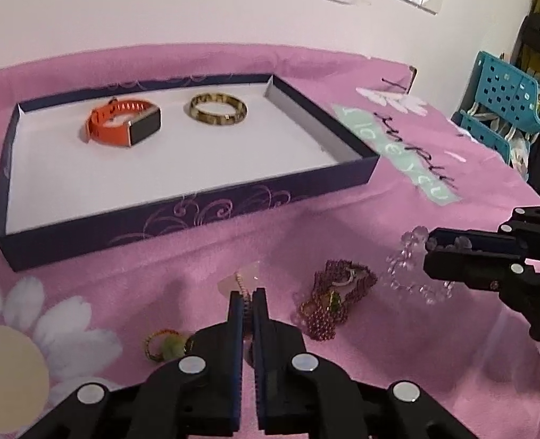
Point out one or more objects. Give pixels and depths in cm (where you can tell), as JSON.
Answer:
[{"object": "dark blue tray", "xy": [189, 218], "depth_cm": 20.4}, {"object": "pink cloth", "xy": [83, 277], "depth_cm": 16.5}, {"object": "orange watch", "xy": [123, 123]}, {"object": "thin pink bead bracelet", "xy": [247, 304]}, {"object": "purple-red bead chain", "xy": [335, 298]}, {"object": "blue perforated rack", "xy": [503, 107], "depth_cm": 77.7}]

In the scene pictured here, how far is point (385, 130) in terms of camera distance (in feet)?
1.283

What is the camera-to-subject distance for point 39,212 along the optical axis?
186 mm

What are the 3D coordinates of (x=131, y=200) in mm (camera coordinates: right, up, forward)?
(-97, 13, 216)

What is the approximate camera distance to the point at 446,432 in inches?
2.12

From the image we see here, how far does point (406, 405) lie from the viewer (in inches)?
2.51

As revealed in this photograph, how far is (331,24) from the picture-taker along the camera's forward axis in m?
0.483

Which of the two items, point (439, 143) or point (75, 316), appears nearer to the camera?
point (75, 316)

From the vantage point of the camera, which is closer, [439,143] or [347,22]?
[439,143]

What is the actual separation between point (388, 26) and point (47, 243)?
0.668 meters

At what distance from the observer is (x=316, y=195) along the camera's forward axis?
26.2 centimetres

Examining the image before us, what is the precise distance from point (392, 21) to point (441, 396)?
2.118ft

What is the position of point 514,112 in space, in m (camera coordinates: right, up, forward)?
(0.751, 0.319, 0.752)

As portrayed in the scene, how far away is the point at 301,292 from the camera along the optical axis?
0.194 meters

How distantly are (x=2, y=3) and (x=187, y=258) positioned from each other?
364 mm

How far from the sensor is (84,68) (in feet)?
1.030

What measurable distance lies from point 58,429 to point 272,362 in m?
0.057

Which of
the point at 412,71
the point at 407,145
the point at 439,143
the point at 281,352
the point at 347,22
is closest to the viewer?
the point at 281,352
